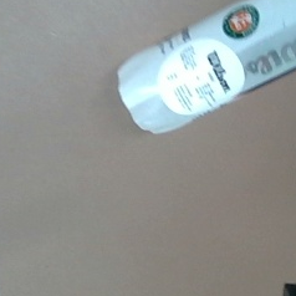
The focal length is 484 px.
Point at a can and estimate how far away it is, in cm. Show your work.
Position in the image: (249, 59)
Edges: (229, 7), (267, 82)
Span in pixels = √((267 − 229)² + (82 − 7)²) = 84 px
Physical span ≈ 6.7 cm
Depth = focal length × physical span / span in pixels = 484 × 6.7 / 84 = 38.6 cm
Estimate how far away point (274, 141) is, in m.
0.47
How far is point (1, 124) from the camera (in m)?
0.50
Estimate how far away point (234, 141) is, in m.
0.48
